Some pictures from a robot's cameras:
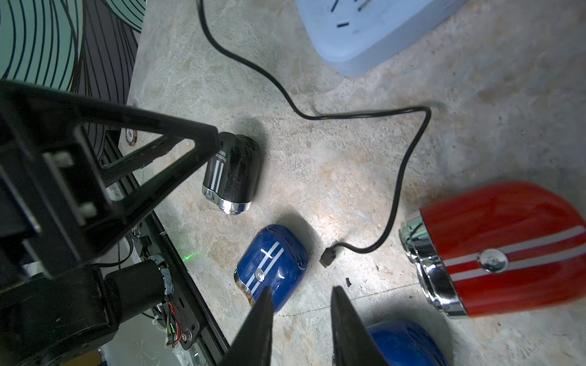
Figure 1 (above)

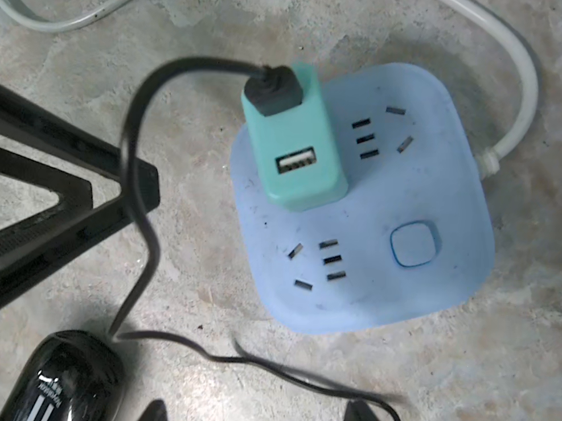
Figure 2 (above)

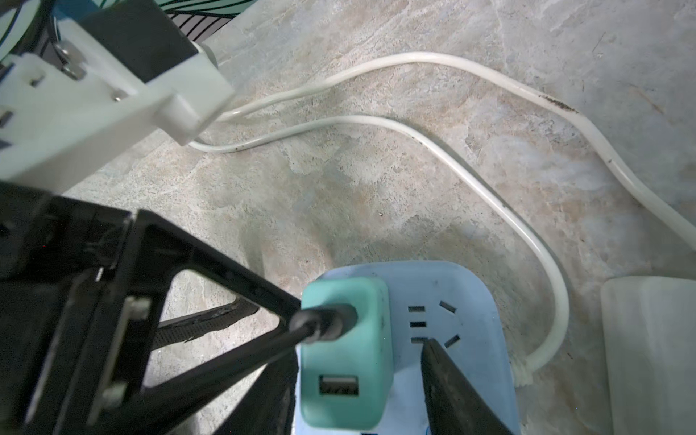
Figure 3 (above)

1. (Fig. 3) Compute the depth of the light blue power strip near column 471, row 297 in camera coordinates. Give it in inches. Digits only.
4.3
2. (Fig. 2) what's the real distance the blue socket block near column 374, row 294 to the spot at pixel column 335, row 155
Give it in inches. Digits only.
2.4
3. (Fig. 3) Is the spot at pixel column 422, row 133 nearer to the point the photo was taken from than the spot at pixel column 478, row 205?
No.
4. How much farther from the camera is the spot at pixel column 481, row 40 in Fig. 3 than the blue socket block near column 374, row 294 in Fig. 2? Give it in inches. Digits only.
1.3
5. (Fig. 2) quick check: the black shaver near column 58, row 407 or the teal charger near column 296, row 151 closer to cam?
teal charger
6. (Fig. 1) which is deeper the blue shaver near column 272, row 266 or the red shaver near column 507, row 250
blue shaver
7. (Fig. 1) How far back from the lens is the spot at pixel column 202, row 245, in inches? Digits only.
10.8
